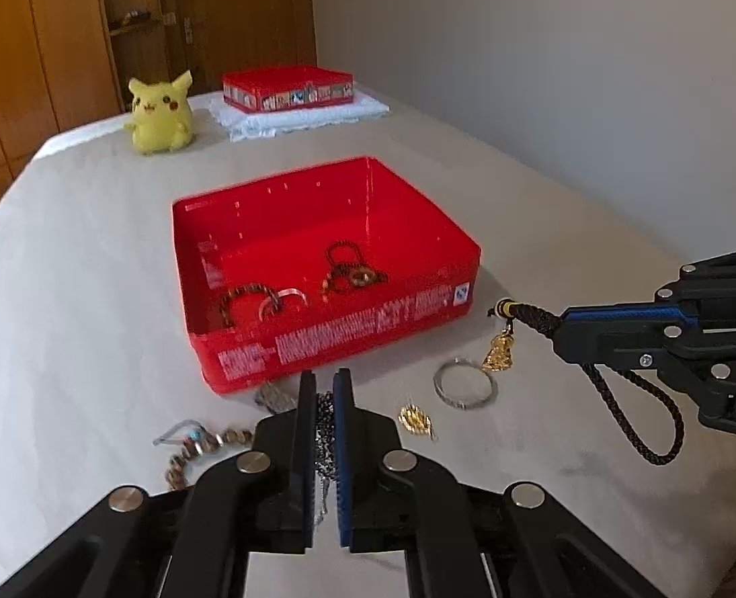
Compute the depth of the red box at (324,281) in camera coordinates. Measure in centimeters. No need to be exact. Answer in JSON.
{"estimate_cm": 41}

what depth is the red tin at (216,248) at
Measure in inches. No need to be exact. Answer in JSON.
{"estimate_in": 18}

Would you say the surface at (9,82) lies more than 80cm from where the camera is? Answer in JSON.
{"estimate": true}

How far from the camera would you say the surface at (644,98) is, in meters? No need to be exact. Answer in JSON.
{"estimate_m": 0.80}

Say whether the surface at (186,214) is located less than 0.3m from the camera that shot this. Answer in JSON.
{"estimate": false}

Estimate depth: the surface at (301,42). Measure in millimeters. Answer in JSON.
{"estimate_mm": 2485}

